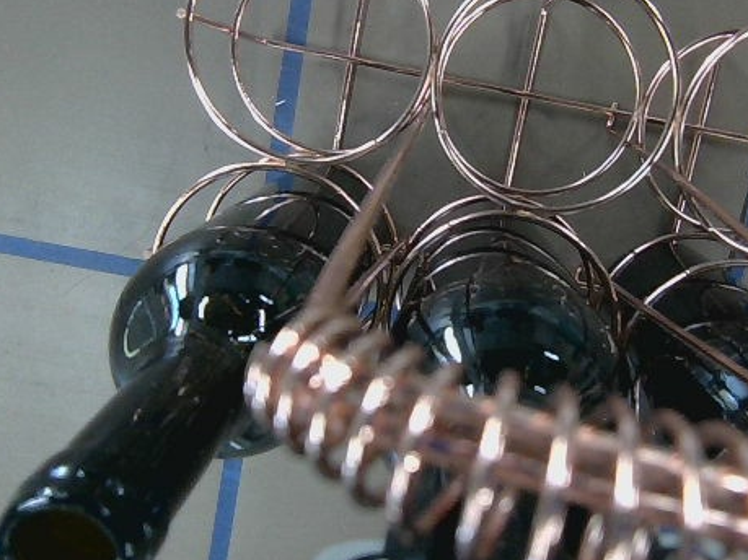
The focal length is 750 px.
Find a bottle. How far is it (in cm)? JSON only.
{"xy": [82, 528], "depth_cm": 13.4}
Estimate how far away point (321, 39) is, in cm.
36.7
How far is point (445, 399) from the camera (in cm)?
7.7
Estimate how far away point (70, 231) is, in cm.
38.5
